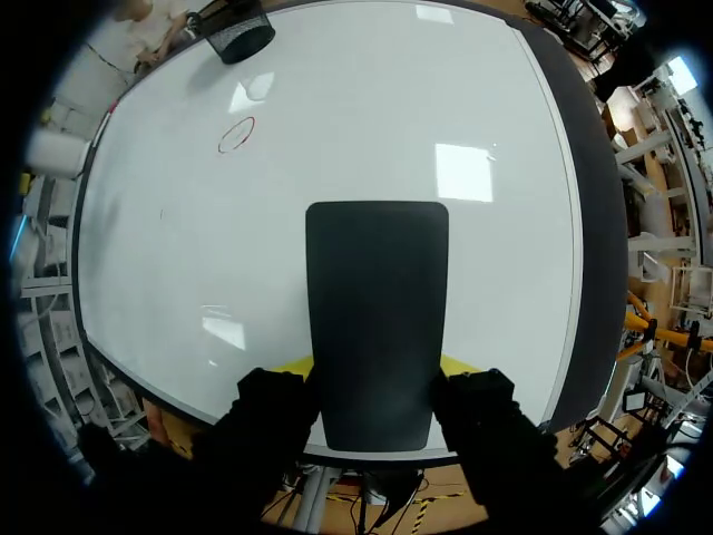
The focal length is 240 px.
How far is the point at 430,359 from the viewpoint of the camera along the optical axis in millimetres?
81

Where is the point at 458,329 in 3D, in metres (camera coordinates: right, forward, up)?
(0.070, 0.174, -0.049)

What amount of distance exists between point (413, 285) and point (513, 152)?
186mm

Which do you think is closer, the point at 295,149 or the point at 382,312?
the point at 382,312

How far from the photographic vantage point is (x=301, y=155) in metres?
0.174

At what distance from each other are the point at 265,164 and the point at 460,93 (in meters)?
0.195

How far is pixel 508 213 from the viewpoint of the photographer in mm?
170

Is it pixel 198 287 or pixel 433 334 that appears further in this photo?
pixel 198 287

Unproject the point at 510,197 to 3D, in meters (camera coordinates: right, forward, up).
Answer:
(0.120, 0.169, 0.061)

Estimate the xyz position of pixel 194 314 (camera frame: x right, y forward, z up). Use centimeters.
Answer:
(-17.6, 18.1, -4.6)

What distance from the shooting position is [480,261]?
172 millimetres

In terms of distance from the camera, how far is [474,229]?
17.1 cm

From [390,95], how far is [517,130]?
0.127m

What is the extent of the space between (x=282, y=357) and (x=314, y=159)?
16.7cm

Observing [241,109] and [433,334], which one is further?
[241,109]

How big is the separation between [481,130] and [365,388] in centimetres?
21.6

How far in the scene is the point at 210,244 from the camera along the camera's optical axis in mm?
179

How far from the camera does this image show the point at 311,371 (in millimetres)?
85

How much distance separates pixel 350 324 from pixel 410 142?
15.8 cm

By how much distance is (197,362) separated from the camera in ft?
0.601

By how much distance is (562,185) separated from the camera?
0.167 meters
